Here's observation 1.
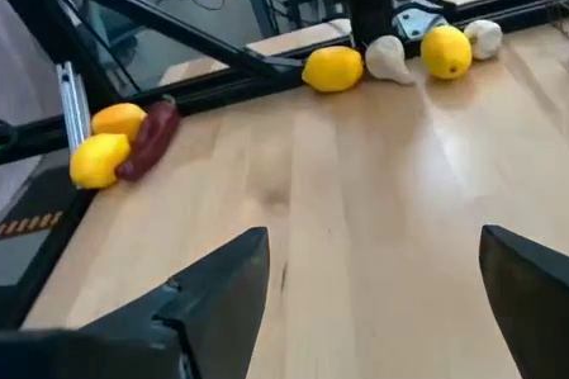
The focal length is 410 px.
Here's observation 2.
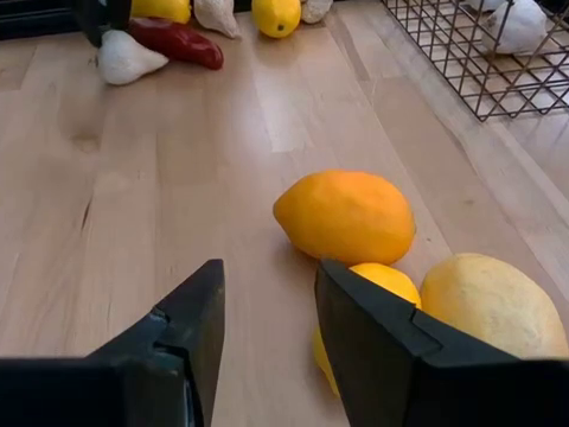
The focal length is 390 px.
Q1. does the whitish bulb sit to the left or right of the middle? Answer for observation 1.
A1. Right.

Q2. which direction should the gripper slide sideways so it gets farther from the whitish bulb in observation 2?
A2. Right.

